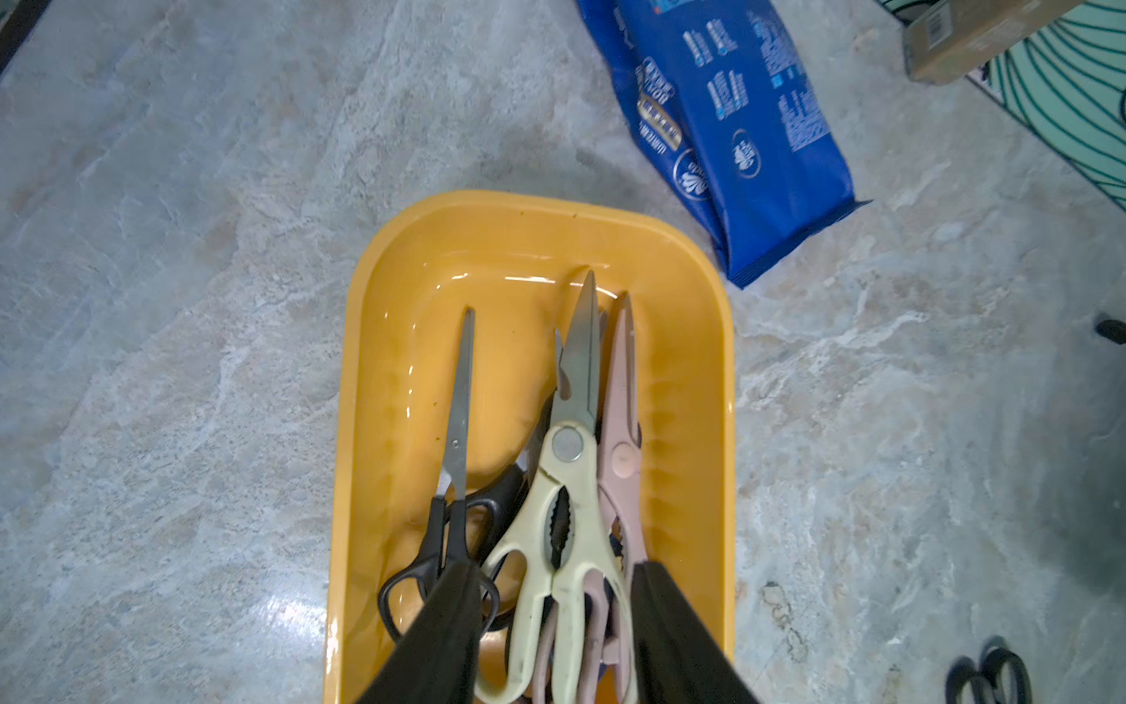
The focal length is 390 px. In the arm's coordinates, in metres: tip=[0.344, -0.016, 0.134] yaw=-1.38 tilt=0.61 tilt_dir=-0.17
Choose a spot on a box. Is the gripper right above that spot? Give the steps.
Box: pixel (390, 305)
Going straight down, the gripper lands at: (502, 485)
Error right in the image: about -0.053 m
Error up in the image: about 0.082 m
Image right, in the arm's axes = (cos(yaw), sin(yaw)) = (cos(-1.38), sin(-1.38)) = (0.190, -0.982)
Image up, in the arm's axes = (-sin(yaw), cos(yaw)) = (0.982, 0.190)
Move = error right * image right + error up * image up = -0.053 * (0.190, -0.982) + 0.082 * (0.982, 0.190) = (0.070, 0.068) m
New position = tip + move = (0.344, -0.016) + (0.070, 0.068) = (0.414, 0.052) m
Distance to move = sqrt(0.070^2 + 0.068^2) = 0.098 m
Lined up (within 0.02 m)? 0.098 >= 0.02, so no
